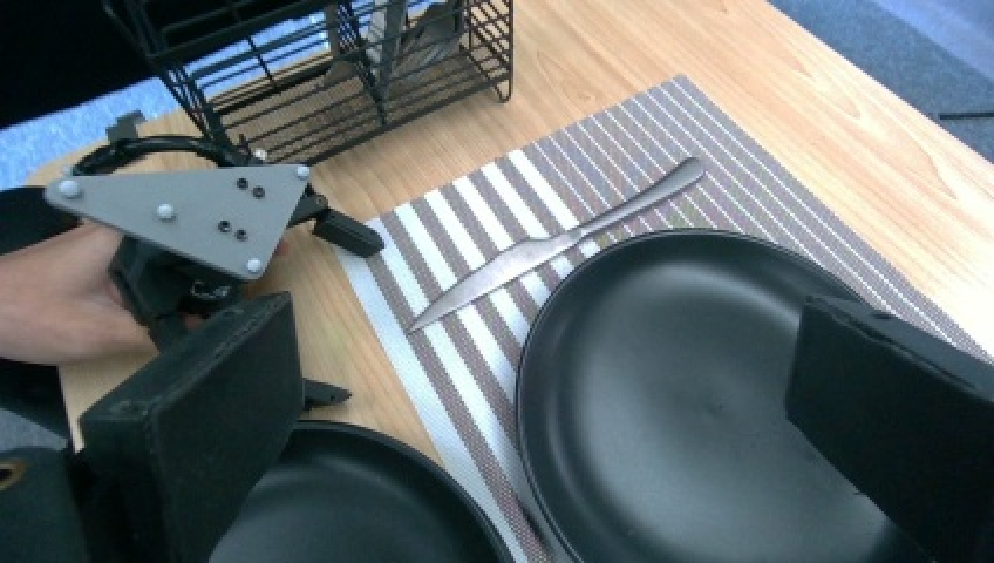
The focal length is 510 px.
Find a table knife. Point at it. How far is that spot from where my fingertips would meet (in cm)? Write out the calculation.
Where the fingertips would meet: pixel (535, 319), depth: about 11.2 cm
Table knife: pixel (563, 240), depth: about 33.3 cm
Ahead = object depth - fingertip depth = 33.3 - 11.2 = 22.1 cm
Right of the fingertips: about 3.6 cm
Down from the fingertips: about -3.5 cm
Distance = sqrt(ahead^2 + right^2 + down^2) = sqrt(22.1^2 + 3.6^2 + (-3.5)^2) = 22.7 cm
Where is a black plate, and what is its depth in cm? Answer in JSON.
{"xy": [681, 388], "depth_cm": 28.2}
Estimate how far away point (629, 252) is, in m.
0.303
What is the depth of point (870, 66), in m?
1.276
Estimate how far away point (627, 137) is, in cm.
37.5
